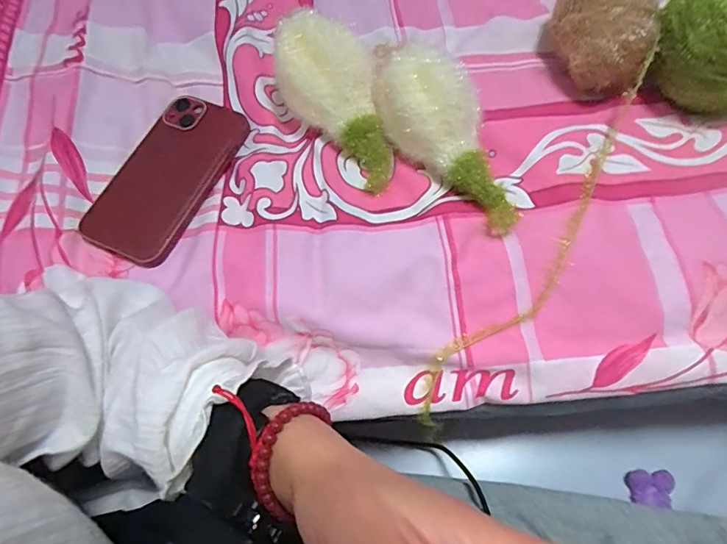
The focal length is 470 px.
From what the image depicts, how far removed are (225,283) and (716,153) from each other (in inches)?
15.64

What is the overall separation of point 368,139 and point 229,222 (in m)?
0.122

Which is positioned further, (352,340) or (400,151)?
(400,151)

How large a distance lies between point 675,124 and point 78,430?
0.473m

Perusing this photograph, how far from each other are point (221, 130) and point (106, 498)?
0.980ft

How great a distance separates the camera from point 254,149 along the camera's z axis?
1.235 ft

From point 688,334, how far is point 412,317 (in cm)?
20.0

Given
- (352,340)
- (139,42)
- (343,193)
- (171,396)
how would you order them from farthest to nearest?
1. (139,42)
2. (343,193)
3. (352,340)
4. (171,396)

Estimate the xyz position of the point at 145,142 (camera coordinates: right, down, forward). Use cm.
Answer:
(-17.6, -10.4, 38.2)

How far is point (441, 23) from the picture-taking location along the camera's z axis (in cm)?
43.7

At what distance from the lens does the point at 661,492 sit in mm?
492

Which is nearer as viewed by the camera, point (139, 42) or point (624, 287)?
point (624, 287)

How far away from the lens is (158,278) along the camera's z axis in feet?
1.118

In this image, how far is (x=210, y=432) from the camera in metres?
0.218

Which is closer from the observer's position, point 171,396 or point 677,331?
point 171,396

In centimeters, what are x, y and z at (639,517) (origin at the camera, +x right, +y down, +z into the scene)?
(25.8, 23.0, 44.3)

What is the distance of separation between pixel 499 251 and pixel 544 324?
0.061 m

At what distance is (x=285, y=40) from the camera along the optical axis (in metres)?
0.357

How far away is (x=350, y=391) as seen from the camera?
1.110 ft

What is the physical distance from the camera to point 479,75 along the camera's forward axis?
0.404 metres

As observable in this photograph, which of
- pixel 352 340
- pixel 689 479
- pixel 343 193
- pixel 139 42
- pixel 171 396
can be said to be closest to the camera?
pixel 171 396

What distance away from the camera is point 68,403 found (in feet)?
0.820

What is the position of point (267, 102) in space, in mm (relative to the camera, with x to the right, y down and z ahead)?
(-81, -143, 398)
